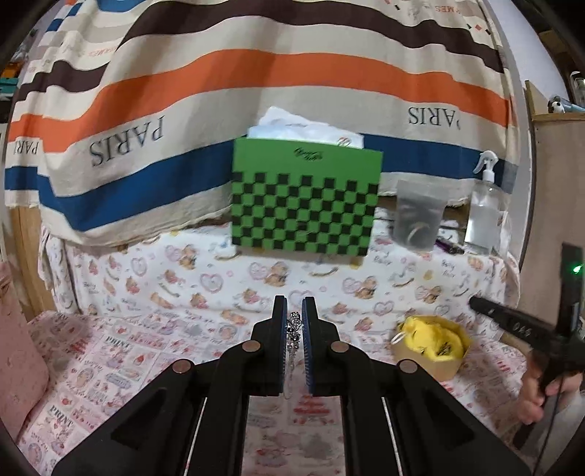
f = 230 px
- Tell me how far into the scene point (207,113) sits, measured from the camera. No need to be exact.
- about 25cm
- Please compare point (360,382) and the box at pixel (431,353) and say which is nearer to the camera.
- point (360,382)
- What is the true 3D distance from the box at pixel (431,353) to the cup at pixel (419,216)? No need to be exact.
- about 20cm
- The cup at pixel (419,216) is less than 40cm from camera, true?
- yes
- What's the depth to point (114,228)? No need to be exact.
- about 26cm
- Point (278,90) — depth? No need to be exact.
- about 30cm
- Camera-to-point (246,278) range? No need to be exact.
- about 31cm
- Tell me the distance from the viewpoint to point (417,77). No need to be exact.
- about 29cm
